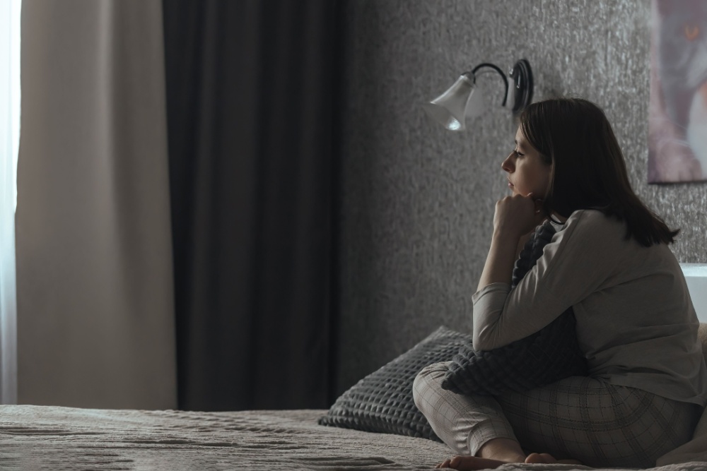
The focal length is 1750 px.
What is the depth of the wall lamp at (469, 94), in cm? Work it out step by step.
Edge pixels: (422, 107), (533, 79)
Real span ≈ 31.3 cm
Apparent span = √((533 - 422)² + (107 - 79)²) = 114 px
Depth = focal length · real span / apparent span = 1750 · 31.3 / 114 = 480.5 cm
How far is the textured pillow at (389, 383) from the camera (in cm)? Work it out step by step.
Edge pixels: (319, 424), (468, 335)
Real span ≈ 41.1 cm
Apparent span = √((468 - 319)² + (424 - 335)²) = 174 px
Depth = focal length · real span / apparent span = 1750 · 41.1 / 174 = 413.4 cm
